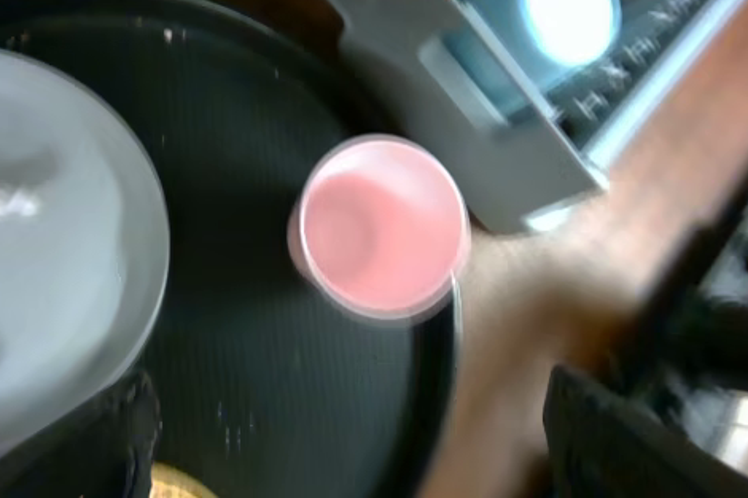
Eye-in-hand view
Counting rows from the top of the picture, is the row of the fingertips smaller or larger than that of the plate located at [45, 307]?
Larger
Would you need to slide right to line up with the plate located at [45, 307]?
No
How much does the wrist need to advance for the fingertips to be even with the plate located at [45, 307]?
5.3 inches
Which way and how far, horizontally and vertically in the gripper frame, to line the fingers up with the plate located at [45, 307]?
Left by 6.0 inches, then down by 3.2 inches
